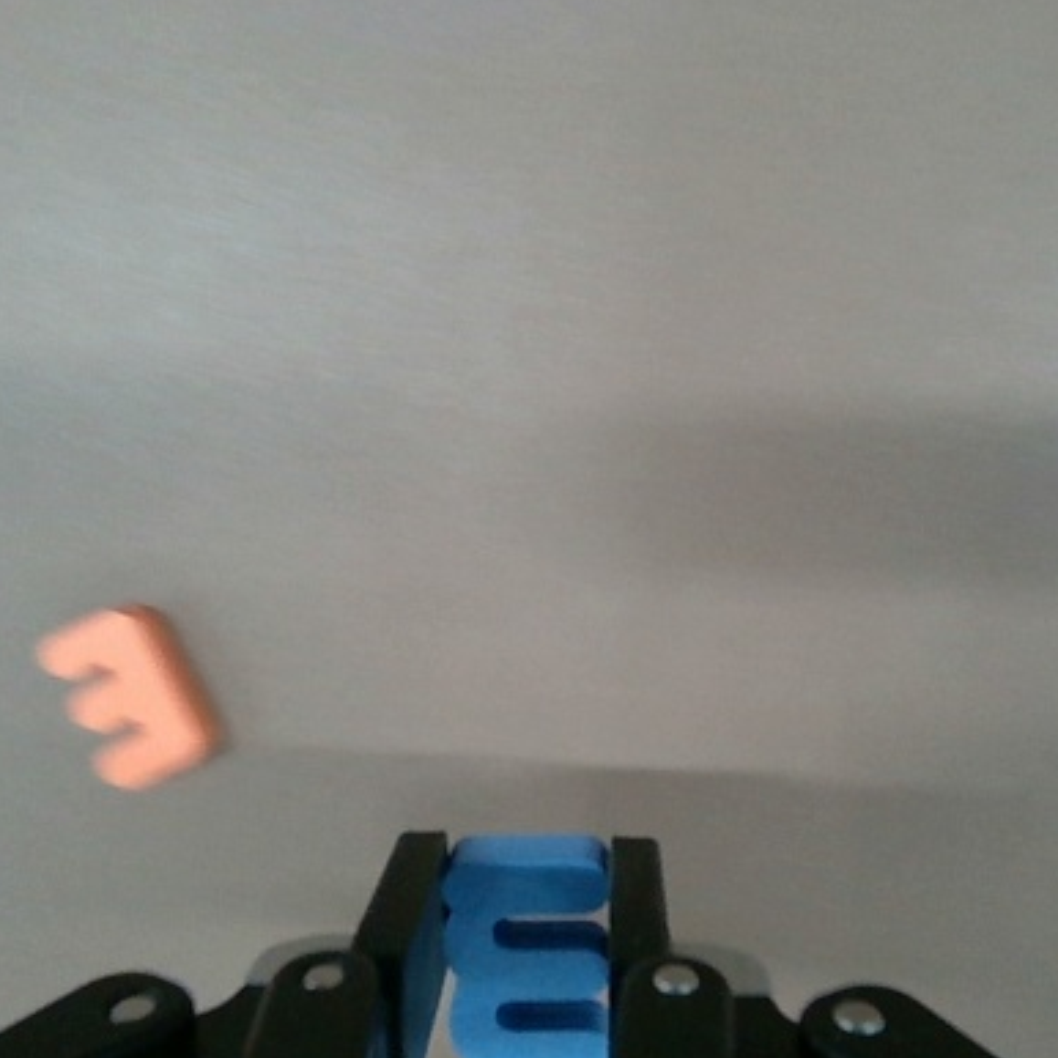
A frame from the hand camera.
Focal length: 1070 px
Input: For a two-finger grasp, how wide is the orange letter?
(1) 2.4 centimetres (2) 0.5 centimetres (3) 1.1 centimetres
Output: 1
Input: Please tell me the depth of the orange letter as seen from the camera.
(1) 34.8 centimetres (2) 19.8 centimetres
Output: 2
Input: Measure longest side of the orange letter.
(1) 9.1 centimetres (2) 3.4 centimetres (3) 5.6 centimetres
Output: 2
